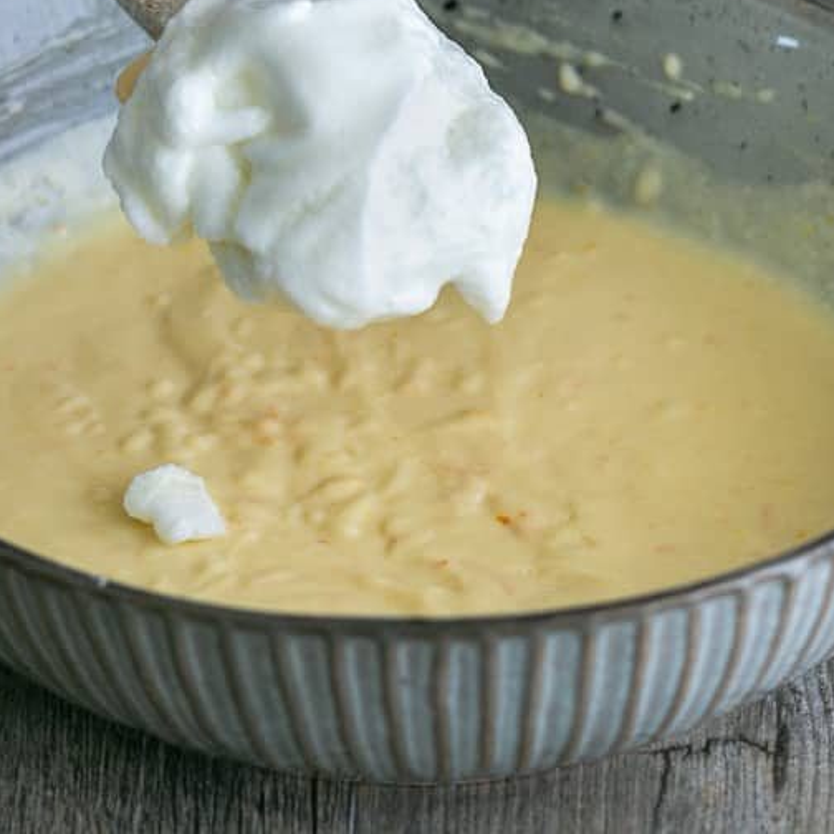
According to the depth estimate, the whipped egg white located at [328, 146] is 0.674 m from the camera.
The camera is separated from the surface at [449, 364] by 0.753 m.
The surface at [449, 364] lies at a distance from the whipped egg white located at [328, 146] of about 0.096 m.
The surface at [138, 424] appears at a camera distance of 0.735 m.
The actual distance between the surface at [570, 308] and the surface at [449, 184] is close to 0.101 m.
